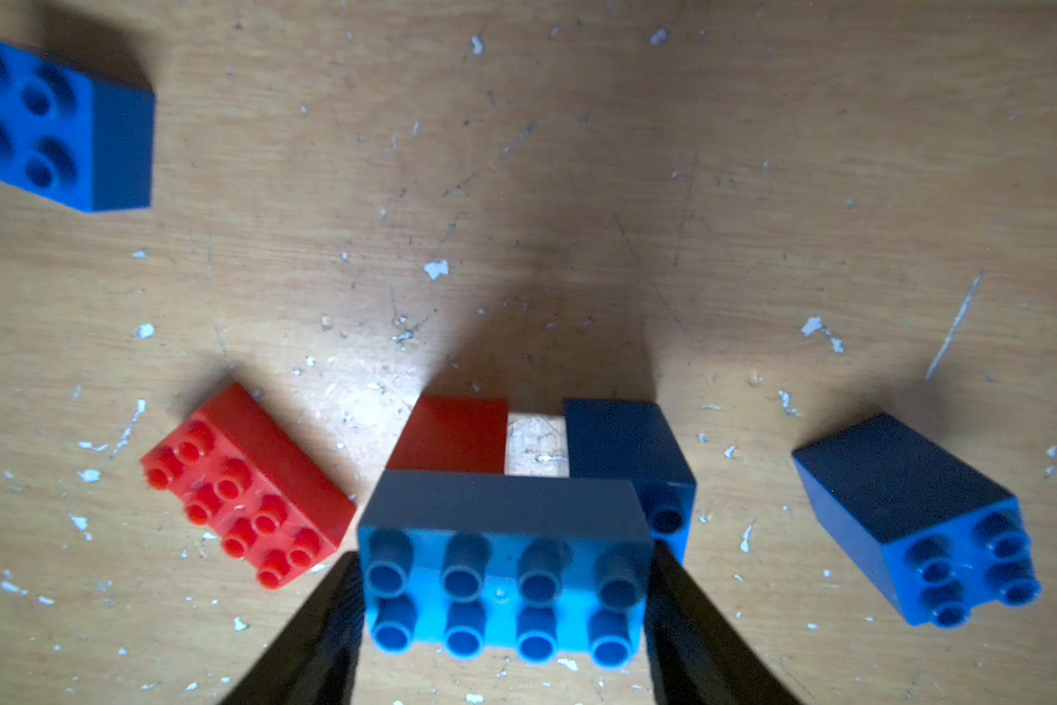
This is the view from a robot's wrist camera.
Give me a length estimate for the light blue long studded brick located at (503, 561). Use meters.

0.055 metres

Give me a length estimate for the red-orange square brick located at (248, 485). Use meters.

0.060 metres

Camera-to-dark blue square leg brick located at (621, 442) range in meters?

0.114 metres

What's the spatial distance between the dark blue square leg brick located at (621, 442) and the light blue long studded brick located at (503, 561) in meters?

0.050 metres

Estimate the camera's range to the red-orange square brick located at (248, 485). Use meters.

0.132 metres

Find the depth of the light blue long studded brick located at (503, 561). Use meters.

0.080 metres

